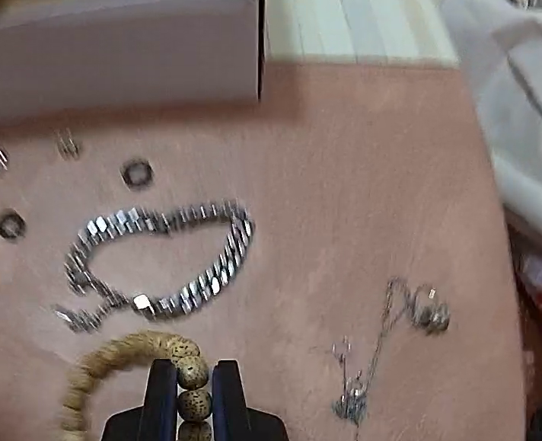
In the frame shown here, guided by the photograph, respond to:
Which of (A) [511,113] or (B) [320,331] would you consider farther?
(A) [511,113]

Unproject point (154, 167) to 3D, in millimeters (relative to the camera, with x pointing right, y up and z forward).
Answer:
(-53, 25, 210)

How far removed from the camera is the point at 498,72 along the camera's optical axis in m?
0.617

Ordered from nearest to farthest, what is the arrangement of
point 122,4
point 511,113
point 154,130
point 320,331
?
point 122,4, point 320,331, point 154,130, point 511,113

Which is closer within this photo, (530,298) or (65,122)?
(65,122)

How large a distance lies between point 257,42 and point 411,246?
10.9cm

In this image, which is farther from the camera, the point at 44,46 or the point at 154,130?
the point at 154,130

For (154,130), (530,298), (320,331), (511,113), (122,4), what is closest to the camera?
(122,4)

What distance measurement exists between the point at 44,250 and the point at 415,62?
215mm

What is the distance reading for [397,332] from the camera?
18.6 cm

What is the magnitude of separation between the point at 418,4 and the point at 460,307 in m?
0.187

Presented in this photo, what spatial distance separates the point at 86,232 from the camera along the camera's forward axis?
0.640 feet

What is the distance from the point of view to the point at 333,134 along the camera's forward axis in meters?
0.221

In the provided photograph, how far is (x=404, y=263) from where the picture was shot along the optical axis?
19.8 centimetres

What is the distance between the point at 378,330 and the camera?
0.612 feet

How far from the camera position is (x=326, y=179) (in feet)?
0.694

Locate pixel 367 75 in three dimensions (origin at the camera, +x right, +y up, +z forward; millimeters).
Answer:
(52, 76, 238)

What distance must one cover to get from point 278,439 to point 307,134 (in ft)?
0.522

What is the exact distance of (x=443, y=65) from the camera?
24.6 cm

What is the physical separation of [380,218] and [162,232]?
0.096m

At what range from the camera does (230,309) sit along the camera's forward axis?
0.611 feet

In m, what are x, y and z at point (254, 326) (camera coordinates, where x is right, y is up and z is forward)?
(-0.006, -0.042, 0.184)

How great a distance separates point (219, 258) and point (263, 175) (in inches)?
1.71
